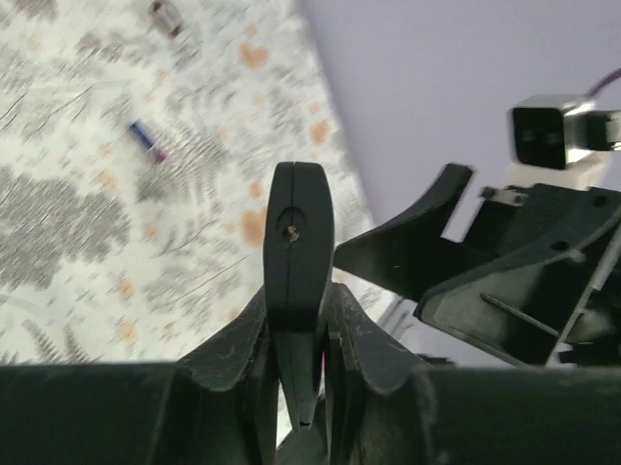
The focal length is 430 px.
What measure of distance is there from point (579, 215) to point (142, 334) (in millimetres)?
331

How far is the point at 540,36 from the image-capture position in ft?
2.244

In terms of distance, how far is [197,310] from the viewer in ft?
1.397

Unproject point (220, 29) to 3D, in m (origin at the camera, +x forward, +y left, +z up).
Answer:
(0.580, 0.121, 0.273)

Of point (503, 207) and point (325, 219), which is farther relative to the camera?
point (503, 207)

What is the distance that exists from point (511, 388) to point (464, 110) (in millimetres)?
806

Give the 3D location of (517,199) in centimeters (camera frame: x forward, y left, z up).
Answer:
(27.5, -13.3, 2.1)

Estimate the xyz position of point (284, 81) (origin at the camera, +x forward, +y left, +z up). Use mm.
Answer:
(697, 41, 244)

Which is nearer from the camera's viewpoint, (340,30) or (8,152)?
(8,152)

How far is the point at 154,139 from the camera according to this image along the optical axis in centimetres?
43.3

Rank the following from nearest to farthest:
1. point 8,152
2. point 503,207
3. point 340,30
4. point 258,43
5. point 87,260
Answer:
point 503,207, point 8,152, point 87,260, point 258,43, point 340,30

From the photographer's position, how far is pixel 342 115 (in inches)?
34.00

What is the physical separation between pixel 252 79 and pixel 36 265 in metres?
0.409

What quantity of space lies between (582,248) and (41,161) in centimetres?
36.7

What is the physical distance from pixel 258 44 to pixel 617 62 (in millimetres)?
546

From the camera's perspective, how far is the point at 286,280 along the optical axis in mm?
86

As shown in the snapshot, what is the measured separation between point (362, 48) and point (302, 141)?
259mm

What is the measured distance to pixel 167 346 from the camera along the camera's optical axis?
385 mm

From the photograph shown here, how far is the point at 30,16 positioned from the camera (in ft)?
1.156

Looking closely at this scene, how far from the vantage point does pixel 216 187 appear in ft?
1.622

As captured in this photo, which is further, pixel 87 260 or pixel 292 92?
pixel 292 92

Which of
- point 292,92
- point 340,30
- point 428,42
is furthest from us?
point 340,30

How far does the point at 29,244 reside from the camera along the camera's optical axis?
30.8cm
